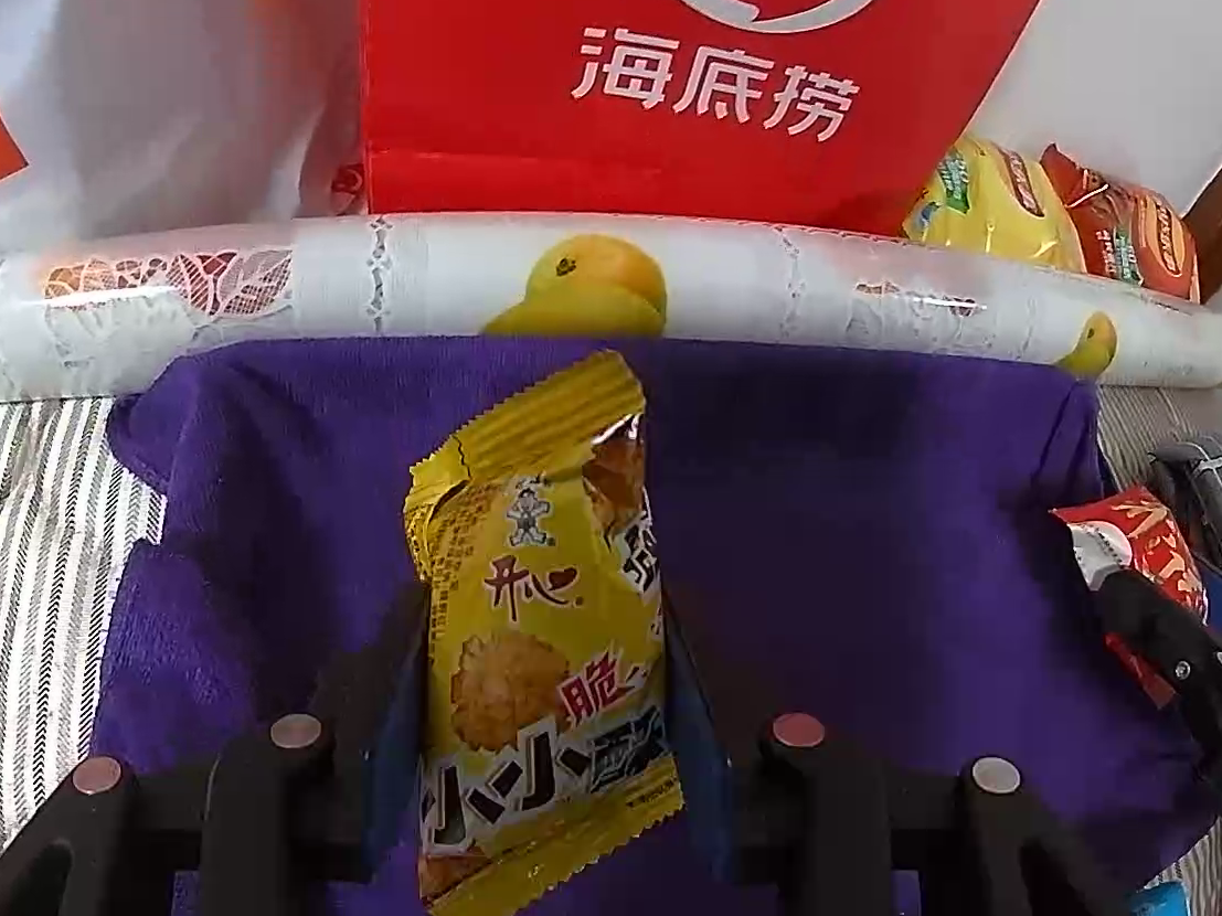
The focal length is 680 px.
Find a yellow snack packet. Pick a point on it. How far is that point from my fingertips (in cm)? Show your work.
Where the fingertips would meet: at (543, 607), depth ≈ 13.1 cm
Yellow snack packet: at (545, 766), depth ≈ 8.8 cm
Forward = object depth − fingertip depth = 8.8 − 13.1 = -4.3 cm
Right of the fingertips ≈ 0.0 cm
Down from the fingertips ≈ 1.3 cm
Total distance = √(forward² + right² + down²) = √((-4.3)² + 0.0² + 1.3²) = 4.5 cm
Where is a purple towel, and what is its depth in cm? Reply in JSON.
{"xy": [852, 508], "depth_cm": 21.1}
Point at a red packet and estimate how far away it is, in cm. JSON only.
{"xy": [1122, 532], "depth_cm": 13.9}
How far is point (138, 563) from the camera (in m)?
0.13
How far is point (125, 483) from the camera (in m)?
0.18
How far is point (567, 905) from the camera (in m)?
0.14
